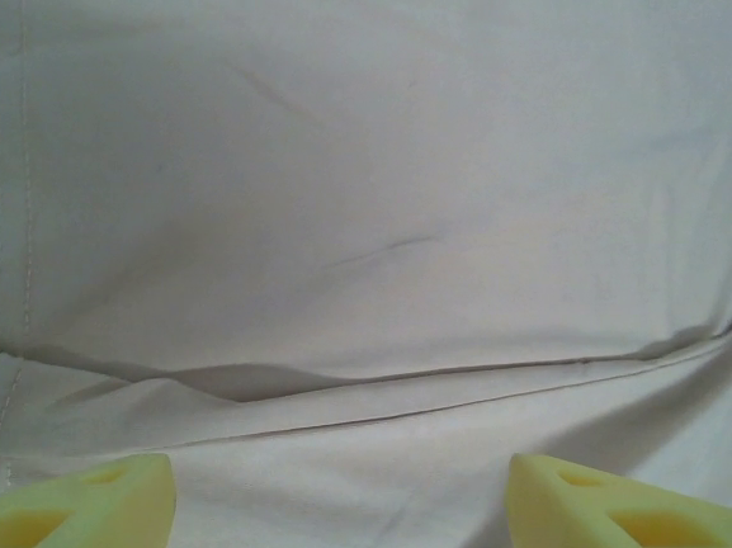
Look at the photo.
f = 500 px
To touch the shirt near x=326, y=180, the robot must shift its gripper 0 centimeters left, 4 centimeters up and 9 centimeters forward.
